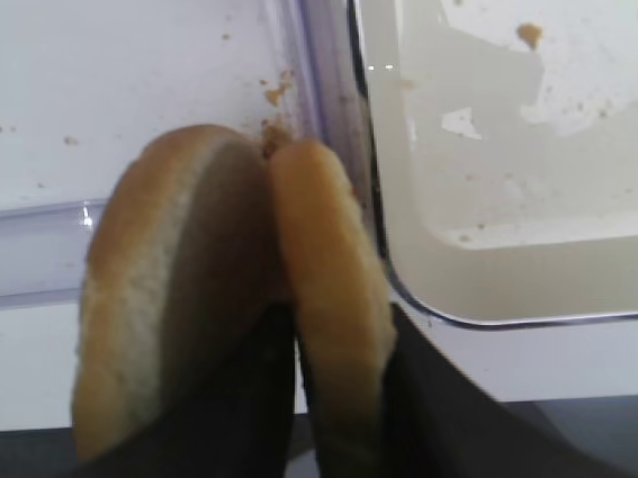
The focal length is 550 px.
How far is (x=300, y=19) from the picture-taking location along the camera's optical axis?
0.139 meters

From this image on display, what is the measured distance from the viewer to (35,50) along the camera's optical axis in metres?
0.148

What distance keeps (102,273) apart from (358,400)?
4.5cm

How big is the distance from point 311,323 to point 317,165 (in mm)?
28

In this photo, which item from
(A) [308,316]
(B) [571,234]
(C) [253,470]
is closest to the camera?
(C) [253,470]

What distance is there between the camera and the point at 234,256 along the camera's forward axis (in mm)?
118

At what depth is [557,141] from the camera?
14.8cm

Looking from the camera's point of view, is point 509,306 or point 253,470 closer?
point 253,470

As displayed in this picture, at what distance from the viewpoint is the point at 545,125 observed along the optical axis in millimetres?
146

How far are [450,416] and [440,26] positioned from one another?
0.098 meters

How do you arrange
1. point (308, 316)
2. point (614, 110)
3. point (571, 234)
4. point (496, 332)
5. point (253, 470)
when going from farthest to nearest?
point (496, 332), point (571, 234), point (614, 110), point (308, 316), point (253, 470)

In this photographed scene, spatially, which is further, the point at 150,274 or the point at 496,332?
the point at 496,332

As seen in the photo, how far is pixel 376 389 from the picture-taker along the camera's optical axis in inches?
3.42

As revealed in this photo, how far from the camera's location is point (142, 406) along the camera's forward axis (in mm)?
90

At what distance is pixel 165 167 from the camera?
0.323 feet

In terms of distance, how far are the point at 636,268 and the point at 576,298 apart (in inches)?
0.80

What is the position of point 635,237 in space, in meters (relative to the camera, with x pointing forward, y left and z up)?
(0.160, -0.092, 0.000)

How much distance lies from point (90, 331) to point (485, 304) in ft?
0.349

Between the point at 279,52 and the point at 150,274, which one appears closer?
the point at 150,274

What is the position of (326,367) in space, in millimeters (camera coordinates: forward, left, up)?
(87, -1, -20)

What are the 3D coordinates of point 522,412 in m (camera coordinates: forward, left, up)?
(0.207, -0.075, -0.064)

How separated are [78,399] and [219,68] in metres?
0.093

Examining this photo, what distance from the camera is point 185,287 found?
0.329ft
